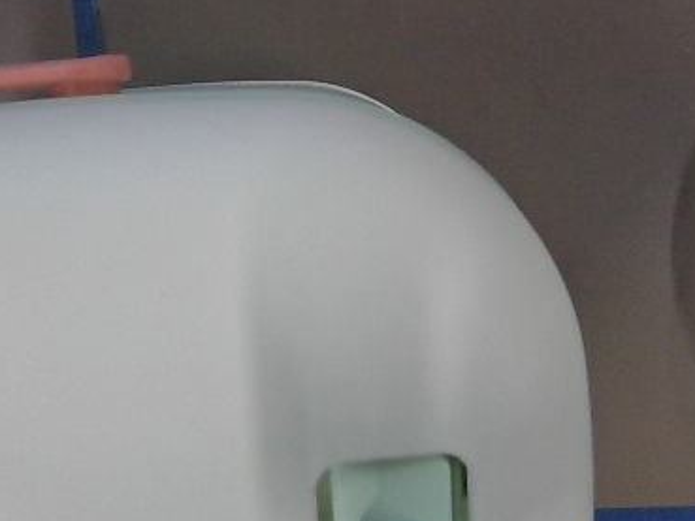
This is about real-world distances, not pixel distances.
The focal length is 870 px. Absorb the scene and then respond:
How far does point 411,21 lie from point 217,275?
18.4cm

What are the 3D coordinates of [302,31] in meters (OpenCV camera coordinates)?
(-0.016, -0.080, 0.304)

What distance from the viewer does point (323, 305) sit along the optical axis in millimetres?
149

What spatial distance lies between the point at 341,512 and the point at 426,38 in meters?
0.195

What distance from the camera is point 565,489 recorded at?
164 mm

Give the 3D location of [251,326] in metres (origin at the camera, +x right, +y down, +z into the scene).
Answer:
(-0.016, 0.011, 0.148)

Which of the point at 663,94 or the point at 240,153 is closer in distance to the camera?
the point at 240,153

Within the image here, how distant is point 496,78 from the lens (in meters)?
0.308

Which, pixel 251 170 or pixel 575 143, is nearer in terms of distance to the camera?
pixel 251 170

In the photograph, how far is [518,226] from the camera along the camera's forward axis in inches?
6.34

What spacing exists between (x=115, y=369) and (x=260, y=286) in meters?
0.029

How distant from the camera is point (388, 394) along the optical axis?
0.152 metres

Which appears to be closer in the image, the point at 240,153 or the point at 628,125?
the point at 240,153

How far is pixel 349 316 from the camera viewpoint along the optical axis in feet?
0.491

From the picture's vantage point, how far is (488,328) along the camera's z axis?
0.154 m

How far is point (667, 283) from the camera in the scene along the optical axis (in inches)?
12.90

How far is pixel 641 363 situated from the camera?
0.336 metres

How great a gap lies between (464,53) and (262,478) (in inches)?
7.74

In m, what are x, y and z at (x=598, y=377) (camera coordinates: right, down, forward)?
(0.097, 0.045, 0.338)

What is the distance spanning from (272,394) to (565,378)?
5.4 centimetres

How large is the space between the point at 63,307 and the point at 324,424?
0.049m
